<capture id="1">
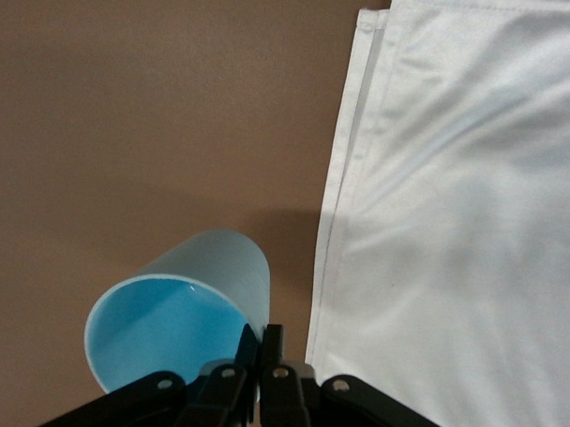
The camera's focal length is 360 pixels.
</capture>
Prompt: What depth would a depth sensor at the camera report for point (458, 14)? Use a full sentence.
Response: Point (458, 14) has a depth from the camera of 215 mm.

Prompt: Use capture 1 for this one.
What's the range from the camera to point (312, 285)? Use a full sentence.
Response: The estimated depth of point (312, 285) from the camera is 288 mm.

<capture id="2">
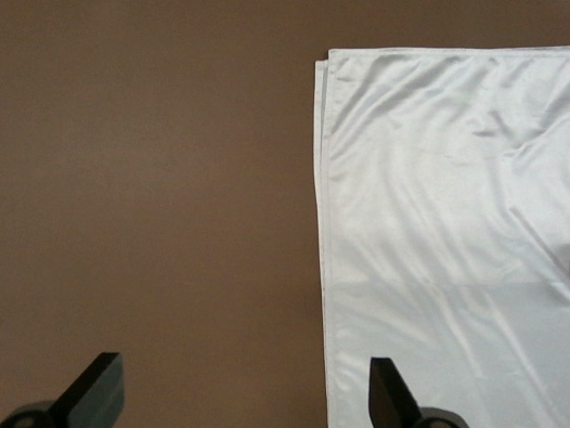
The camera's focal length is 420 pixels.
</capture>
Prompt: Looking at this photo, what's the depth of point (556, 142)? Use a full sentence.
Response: The range from the camera to point (556, 142) is 629 mm.

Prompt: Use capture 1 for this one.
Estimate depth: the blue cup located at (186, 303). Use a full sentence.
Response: The blue cup located at (186, 303) lies at roughly 222 mm from the camera.

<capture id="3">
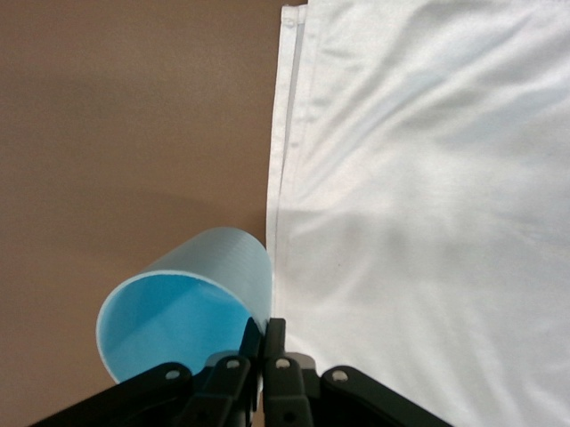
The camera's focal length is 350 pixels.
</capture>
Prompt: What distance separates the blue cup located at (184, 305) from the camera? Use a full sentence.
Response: From the look of it, the blue cup located at (184, 305) is 214 mm from the camera.

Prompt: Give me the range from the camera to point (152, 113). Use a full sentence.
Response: From where the picture was taken, point (152, 113) is about 266 mm away.

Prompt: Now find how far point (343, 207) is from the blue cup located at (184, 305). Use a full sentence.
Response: From the blue cup located at (184, 305) to point (343, 207) it is 132 mm.

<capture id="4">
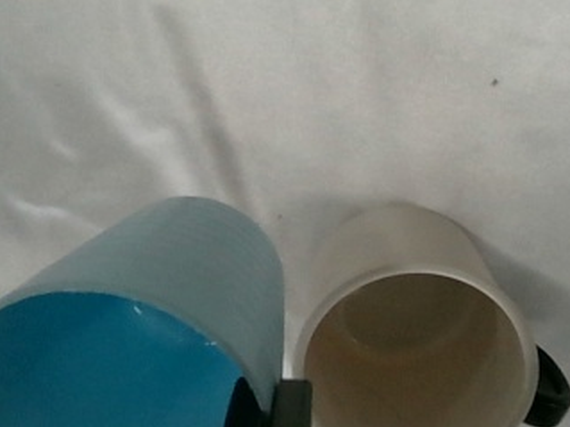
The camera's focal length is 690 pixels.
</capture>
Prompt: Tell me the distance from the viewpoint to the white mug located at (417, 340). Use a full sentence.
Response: From the viewpoint of this photo, the white mug located at (417, 340) is 351 mm away.

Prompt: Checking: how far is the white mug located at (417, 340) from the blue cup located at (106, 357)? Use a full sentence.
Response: Going straight from the white mug located at (417, 340) to the blue cup located at (106, 357) covers 183 mm.

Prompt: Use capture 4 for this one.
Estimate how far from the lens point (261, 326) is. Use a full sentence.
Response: Point (261, 326) lies at roughly 165 mm from the camera.

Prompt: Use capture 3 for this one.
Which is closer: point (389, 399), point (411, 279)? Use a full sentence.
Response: Checking point (389, 399) against point (411, 279), the one with less depth is point (389, 399).

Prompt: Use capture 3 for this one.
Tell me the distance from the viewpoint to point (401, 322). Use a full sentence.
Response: The camera sees point (401, 322) at a depth of 285 mm.

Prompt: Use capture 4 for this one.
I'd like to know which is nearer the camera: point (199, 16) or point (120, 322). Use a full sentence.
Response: Comparing point (199, 16) with point (120, 322), the nearer to the camera is point (120, 322).

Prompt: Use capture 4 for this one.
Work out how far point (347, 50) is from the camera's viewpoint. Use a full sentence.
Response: The scene depth at point (347, 50) is 313 mm.

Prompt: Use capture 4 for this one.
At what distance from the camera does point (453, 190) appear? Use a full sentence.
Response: Looking through the camera, point (453, 190) is about 330 mm away.

